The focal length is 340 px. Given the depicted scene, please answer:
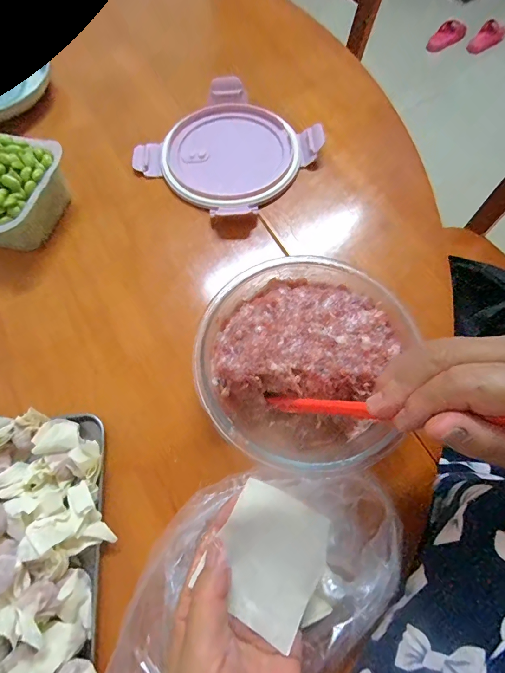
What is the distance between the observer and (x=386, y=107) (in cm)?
44.7

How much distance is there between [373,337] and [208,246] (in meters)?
0.21

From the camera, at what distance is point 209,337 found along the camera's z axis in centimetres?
28.0

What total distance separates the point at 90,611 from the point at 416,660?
21.3cm

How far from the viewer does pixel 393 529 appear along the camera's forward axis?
9.60 inches

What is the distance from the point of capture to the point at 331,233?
37.3 cm

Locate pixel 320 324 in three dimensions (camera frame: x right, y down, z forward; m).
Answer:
(0.054, -0.009, 0.269)

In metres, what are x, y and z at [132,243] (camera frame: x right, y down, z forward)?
(-0.136, -0.105, 0.387)

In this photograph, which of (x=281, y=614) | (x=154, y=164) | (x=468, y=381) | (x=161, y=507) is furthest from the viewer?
(x=154, y=164)

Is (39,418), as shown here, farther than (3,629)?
Yes

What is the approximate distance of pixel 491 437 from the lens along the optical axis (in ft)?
0.53

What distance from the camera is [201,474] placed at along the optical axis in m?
0.29

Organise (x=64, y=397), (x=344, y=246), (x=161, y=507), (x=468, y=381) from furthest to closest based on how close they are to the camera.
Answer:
(x=344, y=246)
(x=64, y=397)
(x=161, y=507)
(x=468, y=381)

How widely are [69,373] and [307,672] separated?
0.951 feet

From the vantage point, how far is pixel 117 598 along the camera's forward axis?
0.804 feet

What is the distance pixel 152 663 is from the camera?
21.6cm

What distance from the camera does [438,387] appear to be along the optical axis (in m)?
0.17

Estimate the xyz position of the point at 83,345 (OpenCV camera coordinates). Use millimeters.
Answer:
(-166, 9, 334)

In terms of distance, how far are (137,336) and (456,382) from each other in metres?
0.28

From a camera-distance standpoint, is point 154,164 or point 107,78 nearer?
point 154,164

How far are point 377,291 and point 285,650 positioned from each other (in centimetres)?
24.4

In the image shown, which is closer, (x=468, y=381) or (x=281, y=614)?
(x=468, y=381)
